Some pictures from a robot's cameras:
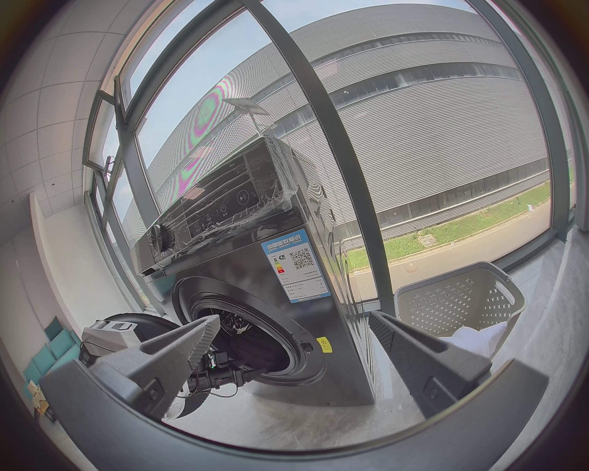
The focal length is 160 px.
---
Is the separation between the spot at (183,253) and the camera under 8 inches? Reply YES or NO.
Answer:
NO
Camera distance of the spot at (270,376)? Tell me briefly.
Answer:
Roughly 15.7 inches from the viewpoint.
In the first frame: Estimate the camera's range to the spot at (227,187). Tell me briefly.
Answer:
The depth is 8.1 inches.
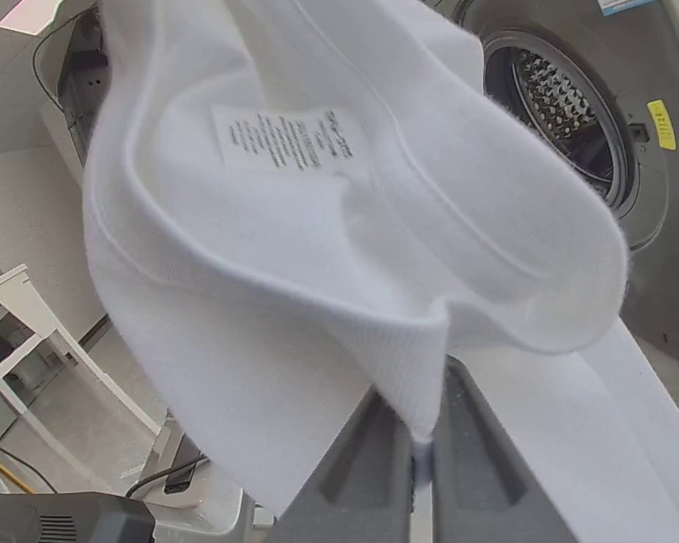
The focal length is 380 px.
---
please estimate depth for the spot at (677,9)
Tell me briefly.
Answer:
The spot at (677,9) sits about 6.6 inches away.
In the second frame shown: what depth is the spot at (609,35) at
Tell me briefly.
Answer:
Close to 9.7 inches.
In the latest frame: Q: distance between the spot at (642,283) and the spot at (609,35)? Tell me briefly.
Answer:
The distance is about 15.2 inches.
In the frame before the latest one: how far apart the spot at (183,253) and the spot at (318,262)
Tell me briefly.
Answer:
10.2 inches or so.
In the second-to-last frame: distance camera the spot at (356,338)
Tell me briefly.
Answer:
It's 11.0 inches away.
